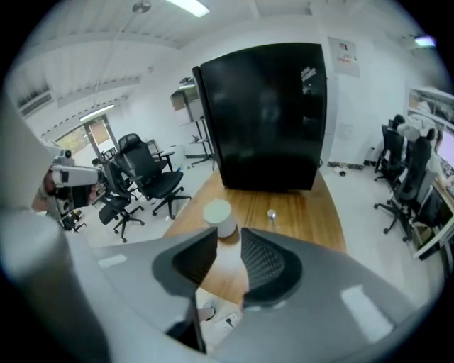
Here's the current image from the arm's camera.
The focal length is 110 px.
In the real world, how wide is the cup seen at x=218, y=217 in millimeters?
70
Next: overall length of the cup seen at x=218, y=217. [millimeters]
116
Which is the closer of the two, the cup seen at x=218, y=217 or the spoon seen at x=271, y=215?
cup
